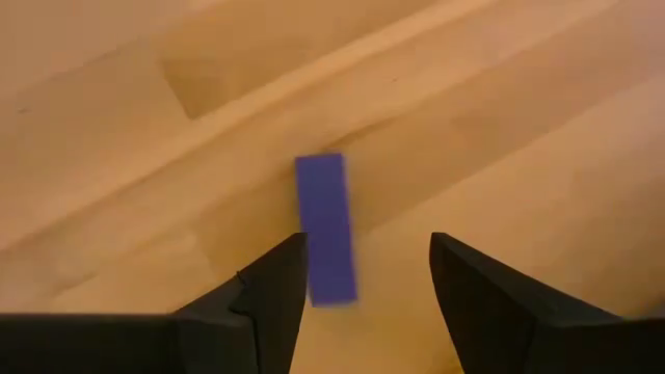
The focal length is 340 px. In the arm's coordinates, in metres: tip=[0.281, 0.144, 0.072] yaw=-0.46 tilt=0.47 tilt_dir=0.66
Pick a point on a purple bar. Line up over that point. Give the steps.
Purple bar: pixel (324, 229)
Going straight down, the gripper lands at: (326, 235)
Offset right in the picture ≈ 0.000 m
Offset up in the picture ≈ 0.003 m
Picture right, in the arm's axes = (cos(yaw), sin(yaw)) = (cos(-0.46), sin(-0.46)) = (0.896, -0.444)
Picture up, in the arm's axes = (-sin(yaw), cos(yaw)) = (0.444, 0.896)
Move = offset right · picture right + offset up · picture up = 0.000 · (0.896, -0.444) + 0.003 · (0.444, 0.896) = (0.001, 0.003) m
Target = tip + move = (0.281, 0.144) + (0.001, 0.003) = (0.282, 0.147) m
Length of the move = √(0.001² + 0.003²) = 0.003 m
Lined up before moving (within 0.02 m)? 0.003 < 0.02, so yes
